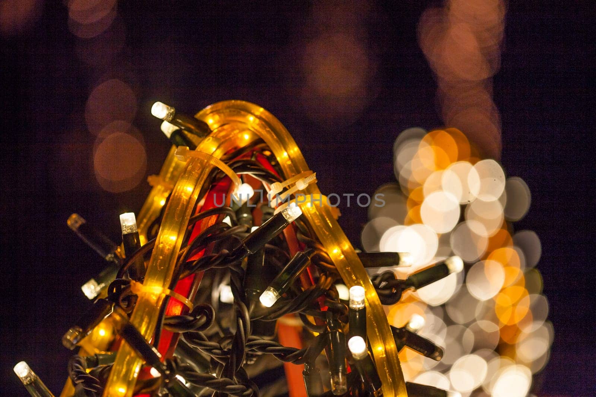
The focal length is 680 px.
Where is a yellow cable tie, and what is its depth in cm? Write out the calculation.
Position in the image: (210, 159)
Edge pixels: (177, 147), (241, 182)
Span in pixels = sqrt((241 - 177)^2 + (182 - 147)^2) = 73 px
Actual span ≈ 4.3 cm
Distance = focal length * actual span / span in pixels = 680 * 4.3 / 73 = 40.1 cm
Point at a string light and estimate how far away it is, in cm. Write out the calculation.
Position in the image: (132, 245)
Edge pixels: (126, 212), (138, 279)
Span in pixels = sqrt((138 - 126)^2 + (279 - 212)^2) = 68 px
Actual span ≈ 3.9 cm
Distance = focal length * actual span / span in pixels = 680 * 3.9 / 68 = 39.0 cm
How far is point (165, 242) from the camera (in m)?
0.374
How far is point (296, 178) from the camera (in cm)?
40.0
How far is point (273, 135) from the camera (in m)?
0.417
